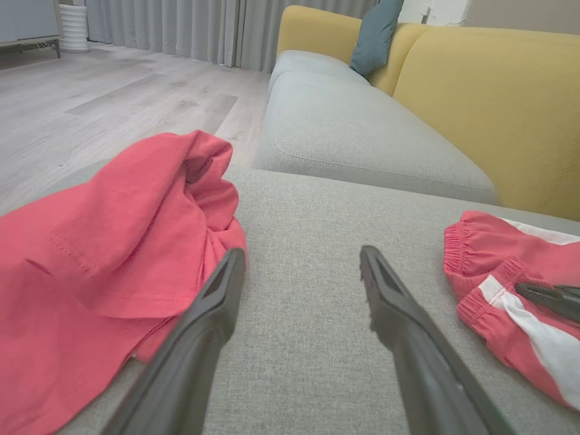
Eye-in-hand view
Is the shorts at 518,260 at less than 0.4 m from the camera? yes
Is the surface at 84,15 at less than 6 m from the camera? yes
Is the surface at 229,267 at less than 0.05 m from the camera? no
Is the surface at 64,238 at less than 0.12 m from the camera? no
Is the surface at 91,132 at less than 3 m from the camera? yes
Is the surface at 487,360 at less than 0.5 m from the camera? yes
